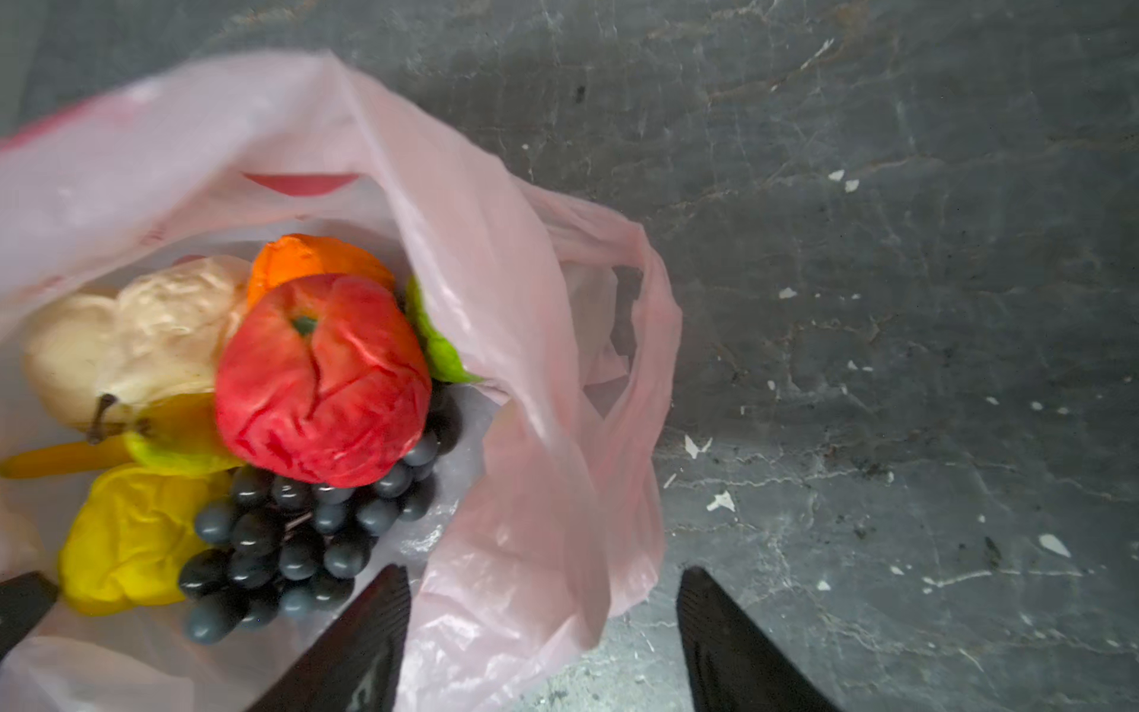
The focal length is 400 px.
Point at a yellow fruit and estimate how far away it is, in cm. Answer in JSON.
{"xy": [172, 438], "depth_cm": 16.7}
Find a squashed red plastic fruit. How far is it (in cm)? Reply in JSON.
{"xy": [322, 399], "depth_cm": 13.0}
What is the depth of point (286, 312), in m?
0.139
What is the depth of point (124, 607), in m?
0.183
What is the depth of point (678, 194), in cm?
19.4
